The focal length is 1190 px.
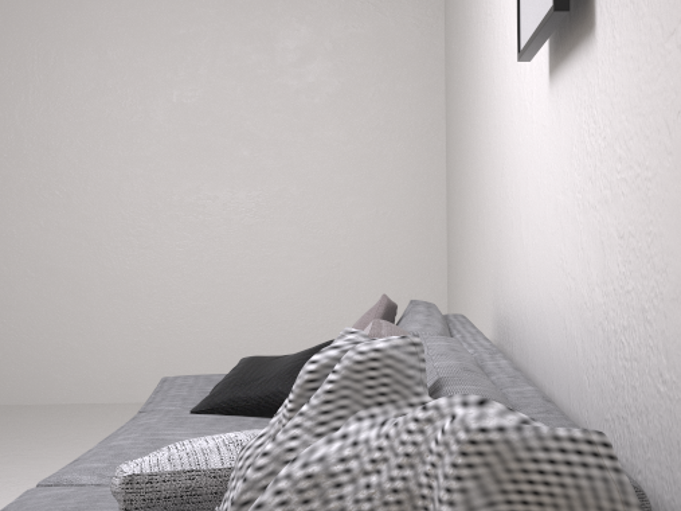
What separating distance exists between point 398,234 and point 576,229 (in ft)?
17.1

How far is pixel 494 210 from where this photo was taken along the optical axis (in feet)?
13.0

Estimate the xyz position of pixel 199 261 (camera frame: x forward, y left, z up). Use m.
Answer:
(7.48, 0.87, -0.04)

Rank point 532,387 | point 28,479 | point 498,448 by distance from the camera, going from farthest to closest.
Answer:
1. point 28,479
2. point 532,387
3. point 498,448

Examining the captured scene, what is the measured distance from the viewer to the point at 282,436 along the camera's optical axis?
1434mm

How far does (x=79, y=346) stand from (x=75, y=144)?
1241 millimetres

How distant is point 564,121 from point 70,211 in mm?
5571

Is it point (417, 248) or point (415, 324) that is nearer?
point (415, 324)

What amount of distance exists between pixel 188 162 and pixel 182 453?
5.59 m

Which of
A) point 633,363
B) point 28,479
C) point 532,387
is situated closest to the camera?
point 633,363

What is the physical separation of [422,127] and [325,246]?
96 centimetres

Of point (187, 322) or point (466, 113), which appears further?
point (187, 322)

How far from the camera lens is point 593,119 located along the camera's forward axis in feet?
6.62

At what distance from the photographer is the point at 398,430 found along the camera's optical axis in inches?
51.1

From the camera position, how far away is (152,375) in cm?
750

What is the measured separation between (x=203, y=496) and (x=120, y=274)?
5.67m

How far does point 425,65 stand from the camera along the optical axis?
7.41m

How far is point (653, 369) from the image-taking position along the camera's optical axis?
1.57m

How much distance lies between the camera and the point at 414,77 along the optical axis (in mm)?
7411

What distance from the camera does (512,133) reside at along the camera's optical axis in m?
3.36

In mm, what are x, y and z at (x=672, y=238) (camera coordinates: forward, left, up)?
(1452, -413, 21)

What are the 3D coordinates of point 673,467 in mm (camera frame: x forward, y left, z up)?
(1462, -416, -265)

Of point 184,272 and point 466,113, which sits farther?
point 184,272
